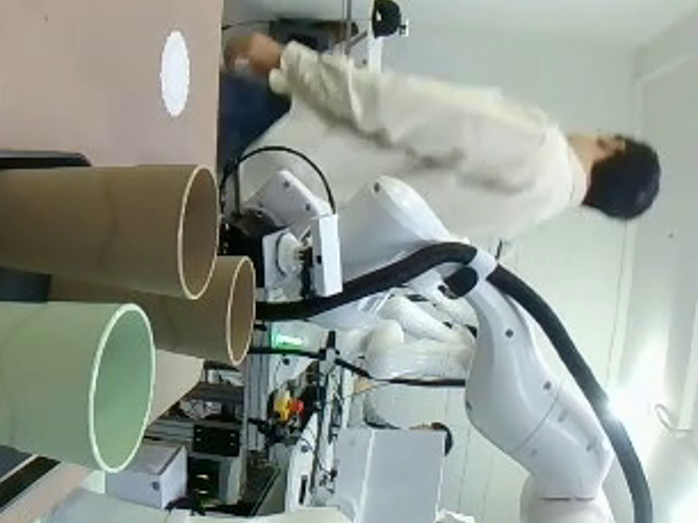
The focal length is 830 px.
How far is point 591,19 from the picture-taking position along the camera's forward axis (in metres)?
4.607

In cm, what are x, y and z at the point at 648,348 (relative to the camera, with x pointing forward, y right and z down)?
(450.5, 171.8, 45.0)

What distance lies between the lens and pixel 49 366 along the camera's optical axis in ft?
1.177

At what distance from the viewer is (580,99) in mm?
4910

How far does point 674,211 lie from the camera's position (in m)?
4.443

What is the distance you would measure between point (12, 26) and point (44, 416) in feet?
1.063

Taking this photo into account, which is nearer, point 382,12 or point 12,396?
point 12,396

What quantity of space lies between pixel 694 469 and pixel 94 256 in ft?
12.390

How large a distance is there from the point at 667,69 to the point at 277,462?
3.544m

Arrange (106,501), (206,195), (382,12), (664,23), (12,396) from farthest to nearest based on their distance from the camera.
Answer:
(664,23) > (382,12) > (106,501) > (206,195) > (12,396)

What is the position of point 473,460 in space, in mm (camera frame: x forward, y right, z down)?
(4780, 756, 1153)

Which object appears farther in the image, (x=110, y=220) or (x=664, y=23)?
(x=664, y=23)

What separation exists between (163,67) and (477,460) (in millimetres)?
4250

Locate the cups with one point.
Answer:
(7, 382)

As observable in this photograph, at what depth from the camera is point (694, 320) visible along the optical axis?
3957 mm

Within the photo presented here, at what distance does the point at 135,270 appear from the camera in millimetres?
480

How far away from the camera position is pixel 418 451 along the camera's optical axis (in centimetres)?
261.9

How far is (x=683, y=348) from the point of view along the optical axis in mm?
4055
